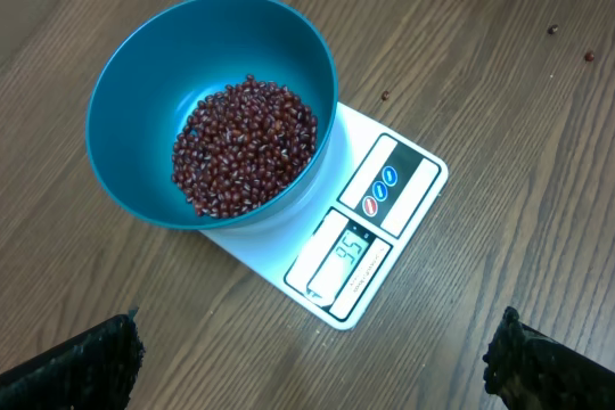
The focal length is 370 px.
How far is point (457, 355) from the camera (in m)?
0.261
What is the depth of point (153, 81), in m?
0.279
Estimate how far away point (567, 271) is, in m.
0.267
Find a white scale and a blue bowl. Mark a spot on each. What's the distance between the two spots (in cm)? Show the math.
White scale: at (324, 248), depth ≈ 27.7 cm
Blue bowl: at (214, 40), depth ≈ 28.1 cm
Difference in the image plane ≈ 17.9 cm
Depth difference = 28.1 − 27.7 = 0.4 cm
Distance = √(difference in the image plane² + depth difference²) = √(17.9² + 0.4²) = 17.9 cm
